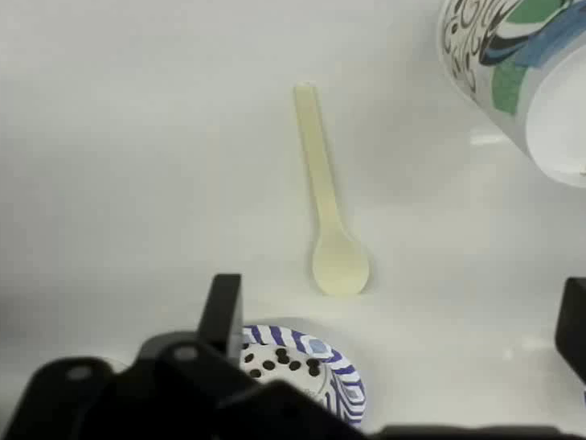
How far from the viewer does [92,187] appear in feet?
1.216

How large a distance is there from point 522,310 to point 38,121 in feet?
1.111

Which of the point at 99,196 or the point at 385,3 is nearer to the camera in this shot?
the point at 385,3

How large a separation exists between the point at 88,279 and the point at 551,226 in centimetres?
31.0

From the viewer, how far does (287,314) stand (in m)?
0.420

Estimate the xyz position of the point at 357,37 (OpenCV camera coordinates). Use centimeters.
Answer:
(3.4, -9.6, 31.5)

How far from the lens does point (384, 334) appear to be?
0.428 metres

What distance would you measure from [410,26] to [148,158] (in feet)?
0.553

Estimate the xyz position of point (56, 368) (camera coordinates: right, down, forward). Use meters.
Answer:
(-0.043, 0.027, 0.106)

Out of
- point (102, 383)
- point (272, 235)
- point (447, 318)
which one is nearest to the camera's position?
point (102, 383)

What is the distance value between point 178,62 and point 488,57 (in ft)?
0.539

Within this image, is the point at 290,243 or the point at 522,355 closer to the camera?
the point at 290,243

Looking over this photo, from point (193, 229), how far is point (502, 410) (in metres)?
0.287

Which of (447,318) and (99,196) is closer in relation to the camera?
(99,196)

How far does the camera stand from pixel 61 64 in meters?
0.329

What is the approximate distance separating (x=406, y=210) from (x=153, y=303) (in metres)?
0.190

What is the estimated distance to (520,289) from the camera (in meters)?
0.400

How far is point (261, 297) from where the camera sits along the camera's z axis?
0.413 meters

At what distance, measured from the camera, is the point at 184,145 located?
1.158 ft

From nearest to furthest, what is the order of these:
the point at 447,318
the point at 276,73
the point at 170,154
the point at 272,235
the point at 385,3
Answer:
the point at 385,3 → the point at 276,73 → the point at 170,154 → the point at 272,235 → the point at 447,318

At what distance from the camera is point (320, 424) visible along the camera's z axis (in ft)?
0.287

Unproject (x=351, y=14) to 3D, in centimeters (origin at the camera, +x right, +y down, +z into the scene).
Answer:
(3.0, -10.6, 30.9)

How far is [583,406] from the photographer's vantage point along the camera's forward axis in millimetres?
462
